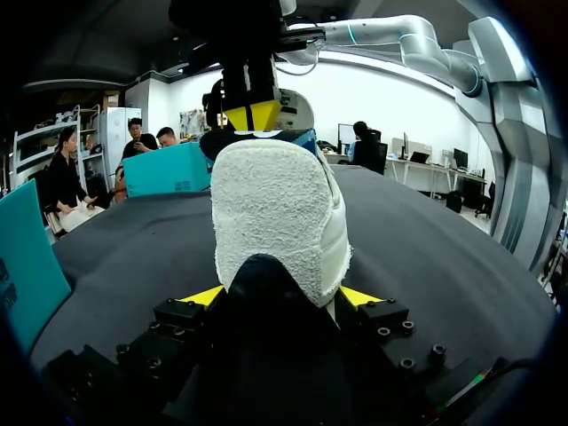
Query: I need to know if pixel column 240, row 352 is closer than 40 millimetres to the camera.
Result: nope
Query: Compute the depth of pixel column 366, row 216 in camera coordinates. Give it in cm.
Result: It's 29.9 centimetres away.
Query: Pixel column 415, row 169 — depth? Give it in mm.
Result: It's about 3009 millimetres away.
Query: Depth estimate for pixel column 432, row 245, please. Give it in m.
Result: Looks like 0.197 metres.
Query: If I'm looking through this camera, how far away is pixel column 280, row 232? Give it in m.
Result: Somewhere near 0.079 metres.
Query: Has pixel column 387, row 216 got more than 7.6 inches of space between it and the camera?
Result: yep
